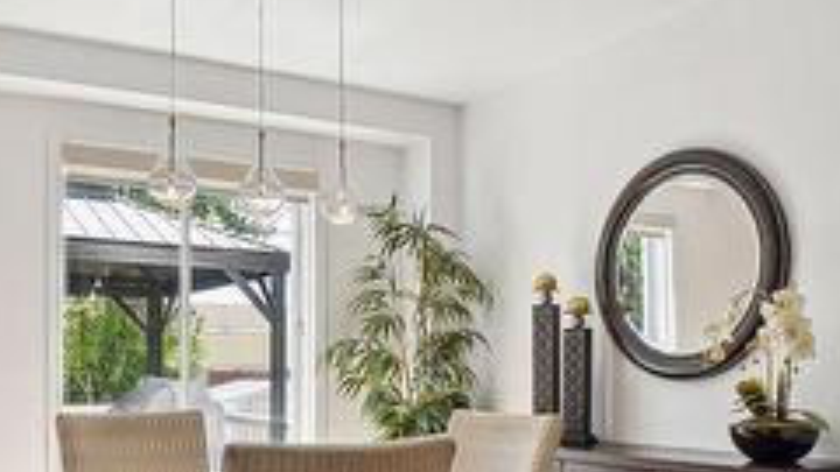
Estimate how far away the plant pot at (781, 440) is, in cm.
279.5
